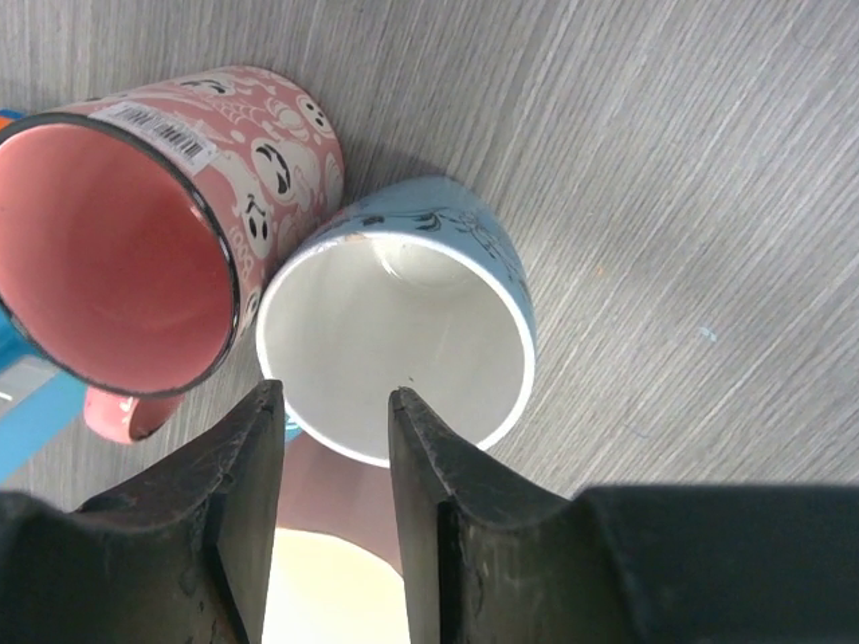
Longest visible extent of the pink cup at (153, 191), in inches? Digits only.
5.3
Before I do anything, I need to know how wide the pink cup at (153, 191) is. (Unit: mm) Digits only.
71
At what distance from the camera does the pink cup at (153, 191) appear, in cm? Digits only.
21.7
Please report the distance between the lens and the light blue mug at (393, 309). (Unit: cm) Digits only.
25.0
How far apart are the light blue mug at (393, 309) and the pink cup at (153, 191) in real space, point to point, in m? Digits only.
0.107
